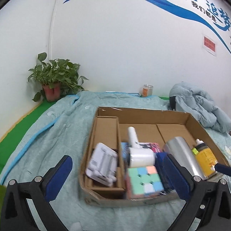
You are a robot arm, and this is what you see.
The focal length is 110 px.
Looking through the camera, the spot at (85, 45) is about 0.77m away.
Looking through the camera, the box at pixel (197, 122) is about 0.41m away.
Looking through the camera, the spot at (130, 50) is about 0.82m away.
Looking through the camera, the spot at (159, 82) is about 0.96m away.
Looking through the camera, the spot at (160, 174) is about 0.21m away.
